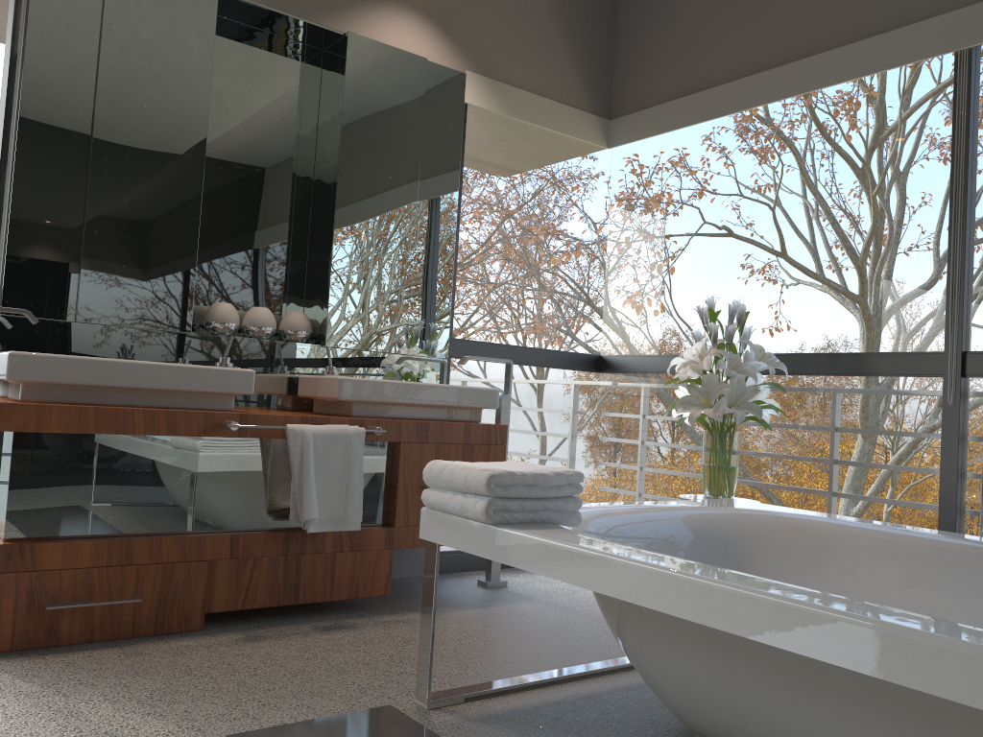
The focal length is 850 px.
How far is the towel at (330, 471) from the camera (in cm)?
291.6
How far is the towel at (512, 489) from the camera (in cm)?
220.6
